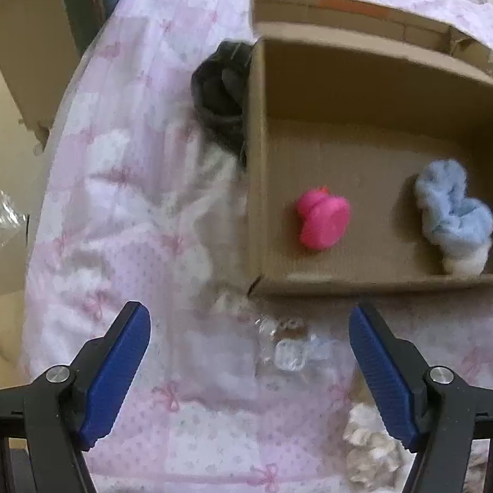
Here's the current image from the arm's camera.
Prompt: The pink rubber duck @ (322, 219) — how wide is it in reality? Round it. Tell me briefly.
Response: The pink rubber duck @ (322, 219) is approximately 4 centimetres in width.

Prompt: How far does the camera sit from the fluffy blue soft toy @ (453, 219)? Round it. Tell me briefly.
Response: The fluffy blue soft toy @ (453, 219) lies at roughly 27 centimetres from the camera.

Prompt: Work out how far the pink rubber duck @ (322, 219) is from the camera's viewpoint. Round it. Tell me briefly.
Response: The distance between the lens and the pink rubber duck @ (322, 219) is 26 centimetres.

Prompt: Where along the depth axis is the dark garment @ (222, 94), counting from the camera? Round it. Tell me briefly.
Response: Along the camera's viewing axis, the dark garment @ (222, 94) is 34 centimetres out.

